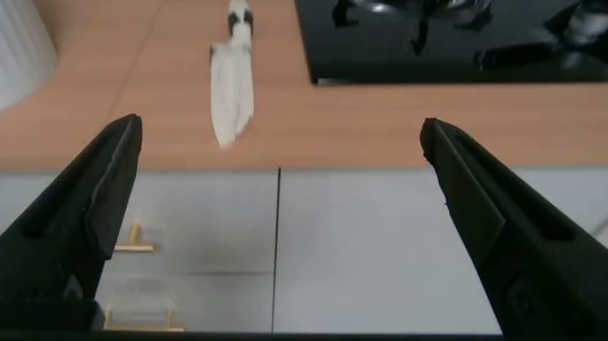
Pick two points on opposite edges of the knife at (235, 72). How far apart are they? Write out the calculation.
Real size ~ 4.2 cm
Edges: (210, 72), (252, 72)
Apparent size = 252 - 210 = 42 px
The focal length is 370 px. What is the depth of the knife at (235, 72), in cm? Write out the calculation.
Depth = focal length * real size / apparent size = 370 * 4.2 / 42 = 37.0 cm
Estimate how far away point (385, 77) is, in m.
0.387
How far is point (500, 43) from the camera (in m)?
0.431
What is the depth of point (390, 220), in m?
0.379
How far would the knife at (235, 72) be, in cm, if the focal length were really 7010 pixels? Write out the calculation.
Depth = focal length * real size / apparent size = 7010 * 4.2 / 42 = 701.0 cm
